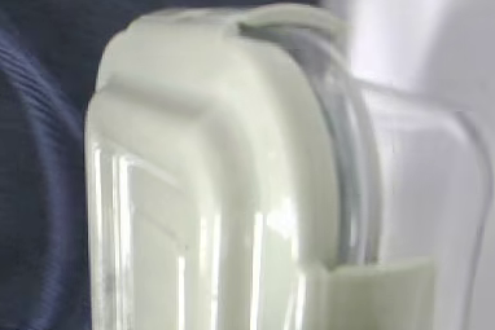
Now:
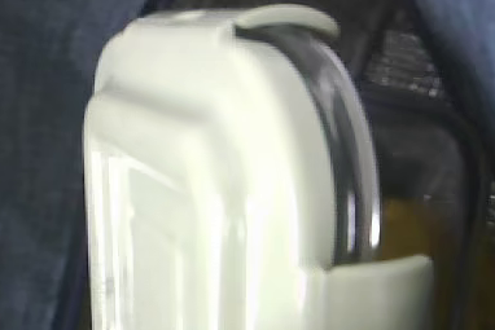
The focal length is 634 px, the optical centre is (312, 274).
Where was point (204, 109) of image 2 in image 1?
moved
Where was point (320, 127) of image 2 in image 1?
moved
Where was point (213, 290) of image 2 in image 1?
moved
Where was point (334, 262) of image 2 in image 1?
moved
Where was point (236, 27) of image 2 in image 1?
moved
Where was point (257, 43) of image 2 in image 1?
moved
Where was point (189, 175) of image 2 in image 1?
moved
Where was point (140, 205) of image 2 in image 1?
moved
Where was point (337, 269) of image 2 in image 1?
moved
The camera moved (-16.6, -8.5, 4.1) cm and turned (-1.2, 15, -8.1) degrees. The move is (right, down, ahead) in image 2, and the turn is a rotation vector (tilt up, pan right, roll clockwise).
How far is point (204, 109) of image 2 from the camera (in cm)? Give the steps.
Same point in image 1: it moved, so can't triangulate
Depth ≈ 10.2 cm
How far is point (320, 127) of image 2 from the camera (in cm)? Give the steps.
Same point in image 1: it moved, so can't triangulate
Depth ≈ 9.2 cm
